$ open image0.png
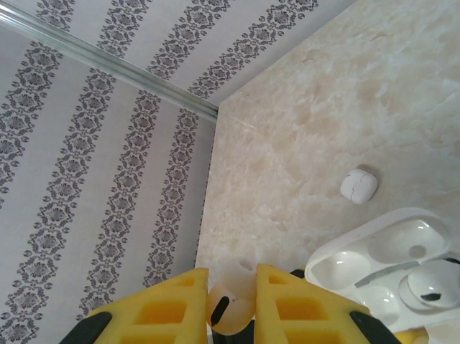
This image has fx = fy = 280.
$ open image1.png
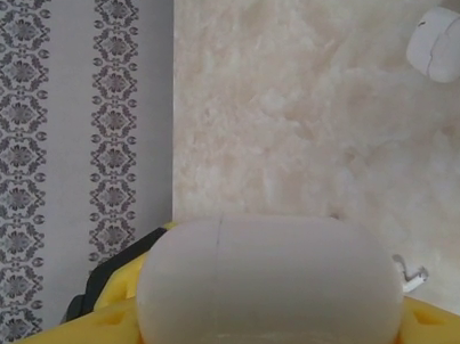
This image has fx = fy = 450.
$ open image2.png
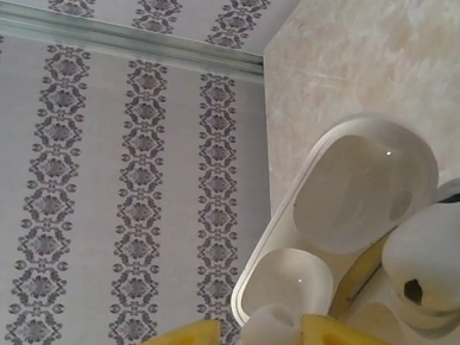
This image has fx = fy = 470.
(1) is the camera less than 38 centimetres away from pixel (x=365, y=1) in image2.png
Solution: No.
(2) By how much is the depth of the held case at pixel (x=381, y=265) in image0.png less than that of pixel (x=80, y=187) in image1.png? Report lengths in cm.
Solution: 58.0 centimetres.
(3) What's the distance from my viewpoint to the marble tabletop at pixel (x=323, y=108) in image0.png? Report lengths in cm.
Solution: 51.4 centimetres.
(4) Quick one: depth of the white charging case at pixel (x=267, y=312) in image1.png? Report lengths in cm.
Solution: 7.1 centimetres.
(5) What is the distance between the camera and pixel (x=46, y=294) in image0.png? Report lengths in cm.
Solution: 59.4 centimetres.
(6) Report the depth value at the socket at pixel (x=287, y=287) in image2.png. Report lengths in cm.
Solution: 9.8 centimetres.
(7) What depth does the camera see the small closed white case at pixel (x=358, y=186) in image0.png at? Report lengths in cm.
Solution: 38.6 centimetres.
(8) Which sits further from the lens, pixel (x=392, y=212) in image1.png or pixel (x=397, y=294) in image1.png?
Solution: Pixel (x=392, y=212) in image1.png.
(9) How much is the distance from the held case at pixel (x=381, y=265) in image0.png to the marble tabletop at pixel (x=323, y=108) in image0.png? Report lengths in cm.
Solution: 44.6 centimetres.
